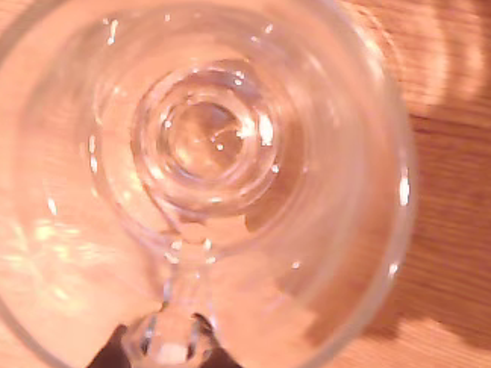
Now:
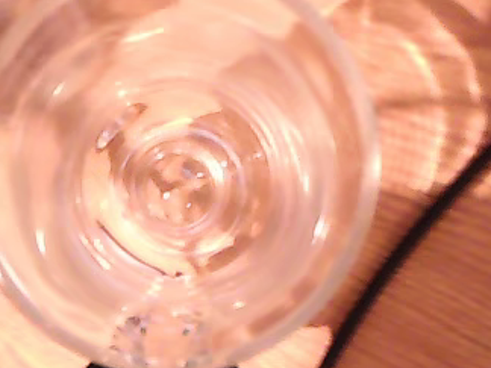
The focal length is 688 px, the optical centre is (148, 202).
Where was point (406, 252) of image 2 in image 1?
out of view
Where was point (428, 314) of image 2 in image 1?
out of view
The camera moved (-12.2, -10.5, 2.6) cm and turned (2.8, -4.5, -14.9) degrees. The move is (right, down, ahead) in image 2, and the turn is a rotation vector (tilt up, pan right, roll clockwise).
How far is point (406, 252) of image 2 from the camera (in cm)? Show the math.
In image 1: out of view, so can't triangulate
Estimated depth ≈ 20.0 cm
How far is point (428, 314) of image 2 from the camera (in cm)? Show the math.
In image 1: out of view, so can't triangulate
Estimated depth ≈ 20.0 cm
